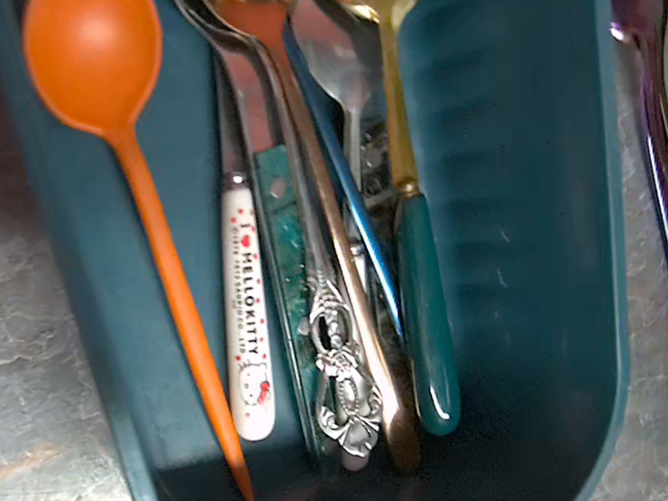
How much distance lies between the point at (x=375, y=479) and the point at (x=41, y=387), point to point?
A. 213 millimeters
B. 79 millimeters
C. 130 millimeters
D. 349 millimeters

C

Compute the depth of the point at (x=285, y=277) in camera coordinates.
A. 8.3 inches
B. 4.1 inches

A

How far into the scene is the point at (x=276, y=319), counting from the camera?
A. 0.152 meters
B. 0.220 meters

B

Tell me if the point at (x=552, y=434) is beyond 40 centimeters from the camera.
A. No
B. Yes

A

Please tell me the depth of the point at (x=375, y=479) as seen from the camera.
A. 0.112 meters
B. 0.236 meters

B

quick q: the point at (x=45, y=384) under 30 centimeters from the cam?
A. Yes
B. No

A

